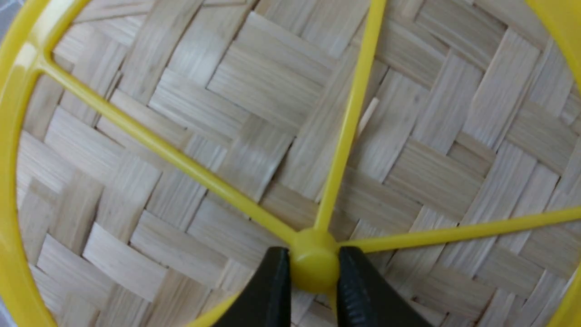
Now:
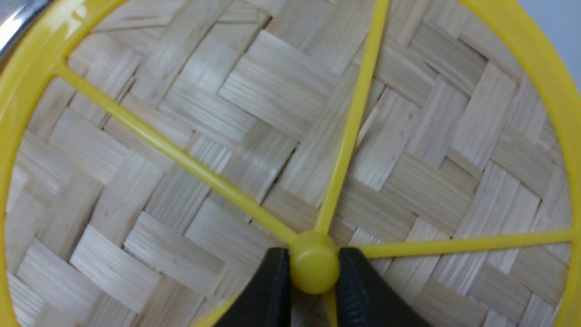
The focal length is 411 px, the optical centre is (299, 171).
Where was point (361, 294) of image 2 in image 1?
on the gripper
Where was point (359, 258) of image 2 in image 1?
on the gripper
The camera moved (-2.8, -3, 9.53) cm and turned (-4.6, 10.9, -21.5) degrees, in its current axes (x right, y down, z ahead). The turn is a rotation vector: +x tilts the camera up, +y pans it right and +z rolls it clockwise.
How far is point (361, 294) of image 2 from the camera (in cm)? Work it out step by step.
Same point in image 1: it moves with the camera, so can't triangulate
Depth ~ 8.9 cm
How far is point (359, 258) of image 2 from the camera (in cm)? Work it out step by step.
Same point in image 1: it moves with the camera, so can't triangulate
Depth ~ 10.6 cm
